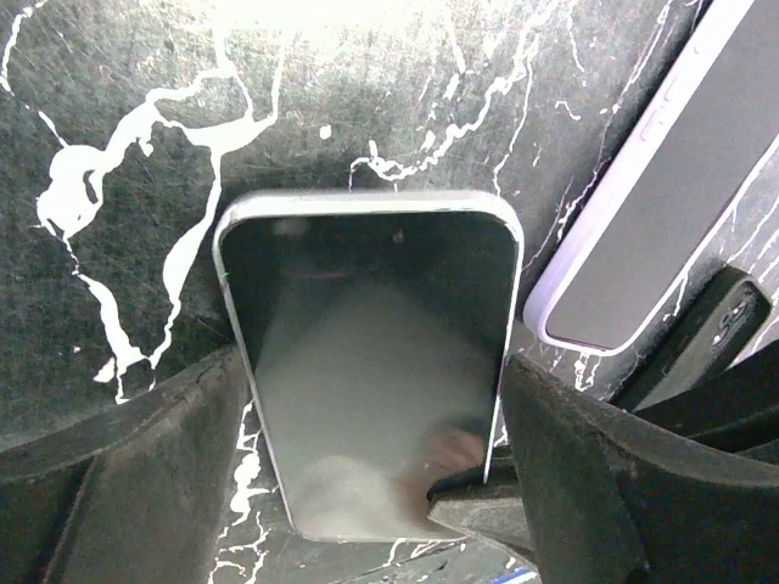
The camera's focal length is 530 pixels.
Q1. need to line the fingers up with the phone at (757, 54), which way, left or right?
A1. Right.

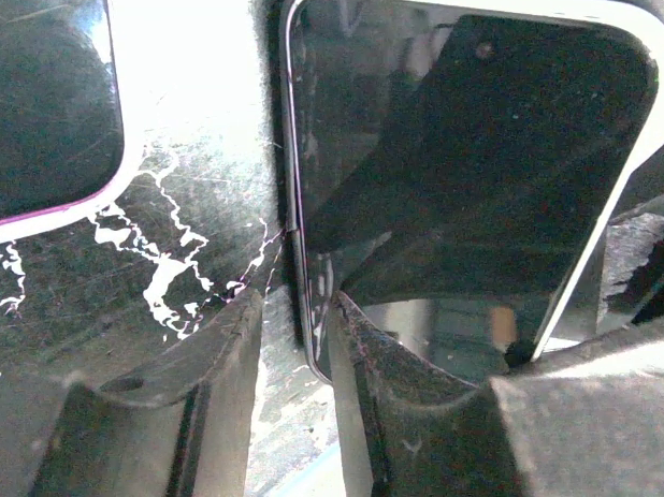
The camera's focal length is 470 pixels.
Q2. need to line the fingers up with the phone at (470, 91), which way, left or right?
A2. Right.

